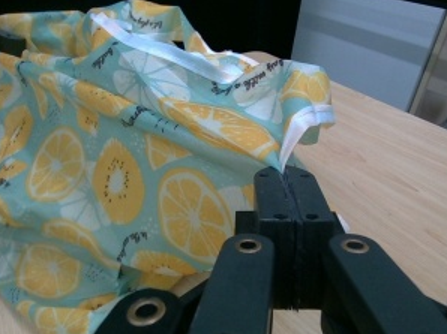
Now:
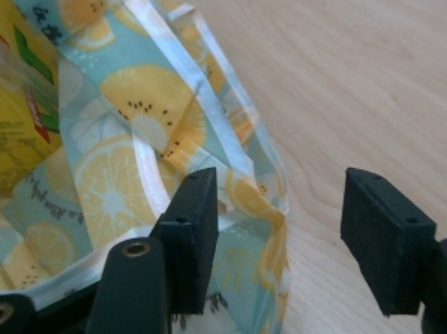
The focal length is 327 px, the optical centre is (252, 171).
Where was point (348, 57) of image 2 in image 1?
[323, 159]
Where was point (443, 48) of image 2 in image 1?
[385, 157]
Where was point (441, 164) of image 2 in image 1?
[385, 221]
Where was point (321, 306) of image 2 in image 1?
hidden
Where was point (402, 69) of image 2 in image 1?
[359, 167]
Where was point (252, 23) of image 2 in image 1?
hidden
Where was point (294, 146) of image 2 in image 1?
hidden
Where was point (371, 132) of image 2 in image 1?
[338, 201]
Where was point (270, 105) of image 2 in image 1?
hidden
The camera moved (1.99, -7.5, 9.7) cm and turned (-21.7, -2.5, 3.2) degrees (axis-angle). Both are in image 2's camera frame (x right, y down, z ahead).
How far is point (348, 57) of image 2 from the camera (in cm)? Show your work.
Same point in image 1: (323, 159)
Lens distortion: small
Without the rotation = (323, 159) rotated by (21.7, 2.5, -3.2) degrees = (341, 21)
Shift in y = 21 - 57 = -36 px
Pixels from centre = 21 - 171 = -150 px
Depth = (focal length * move down - pixels from centre * move ahead) / shift = (327 * (-7.5) - (-150) * 9.7) / (-36) = (-2452.5 - (-1455)) / (-36) = -997.5 / (-36) = 27.7 cm
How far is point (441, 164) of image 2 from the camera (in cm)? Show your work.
Same point in image 1: (385, 221)
Lens distortion: small
Without the rotation = (385, 221) rotated by (21.7, 2.5, -3.2) degrees = (404, 87)
Shift in y = 87 - 164 = -77 px
Pixels from centre = 87 - 171 = -84 px
Depth = (focal length * move down - pixels from centre * move ahead) / shift = (327 * (-7.5) - (-84) * 9.7) / (-77) = (-2452.5 - (-814.8)) / (-77) = -1637.7 / (-77) = 21.3 cm
